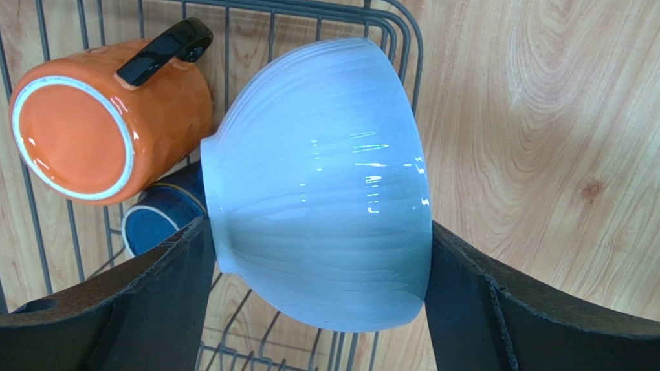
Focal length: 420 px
Question: Compute the depth of the small white bowl at (319, 194) in camera coordinates.
Answer: 124 millimeters

Question: Compute the depth of the orange mug at (110, 121) in camera coordinates.
Answer: 213 millimeters

Question: Compute the depth of the dark blue mug at (158, 218) in camera coordinates.
Answer: 241 millimeters

Question: Compute the depth of the spot at pixel (346, 135) in camera coordinates.
Answer: 125 millimeters

Question: Compute the depth of the spot at pixel (450, 362) in camera coordinates.
Answer: 116 millimeters

Question: Compute the depth of the spot at pixel (611, 214) in camera coordinates.
Answer: 300 millimeters

Question: Work out how far the small white bowl at (319, 194) is from the orange mug at (110, 121).
Answer: 146 millimeters

